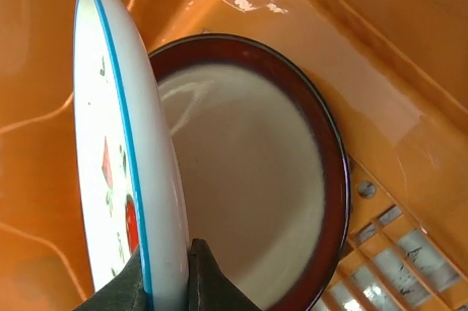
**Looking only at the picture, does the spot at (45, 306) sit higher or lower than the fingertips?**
lower

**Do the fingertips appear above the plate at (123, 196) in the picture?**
no

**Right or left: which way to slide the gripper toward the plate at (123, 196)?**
left

